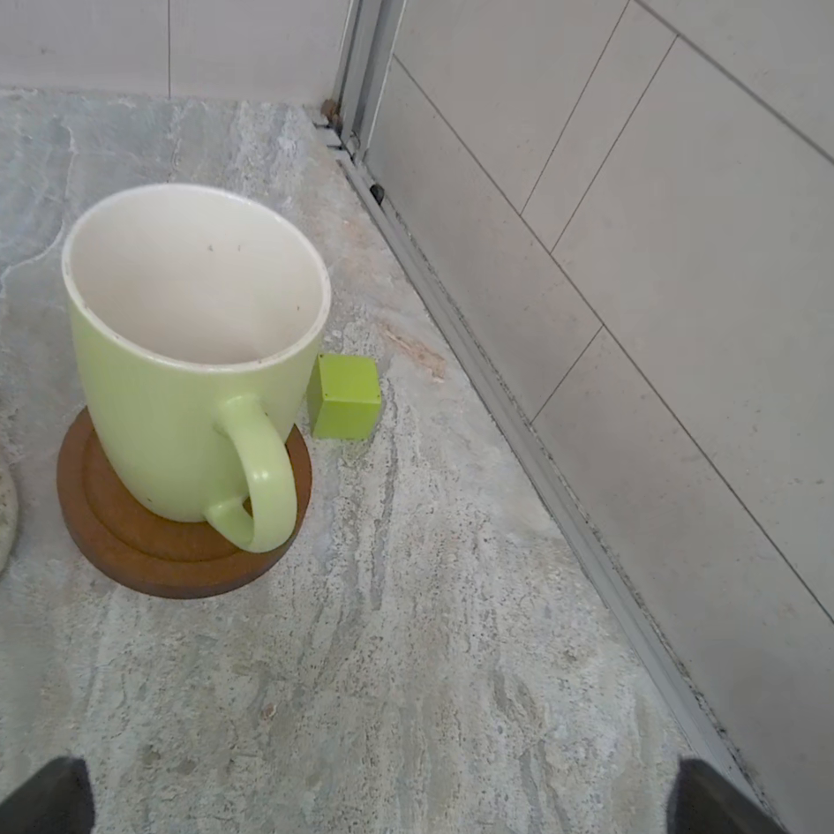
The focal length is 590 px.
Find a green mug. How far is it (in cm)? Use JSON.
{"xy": [197, 284], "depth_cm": 22.8}
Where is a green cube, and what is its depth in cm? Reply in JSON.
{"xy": [344, 394], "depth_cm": 29.0}
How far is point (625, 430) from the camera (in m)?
0.357
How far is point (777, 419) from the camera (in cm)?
28.2
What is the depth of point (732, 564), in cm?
31.4
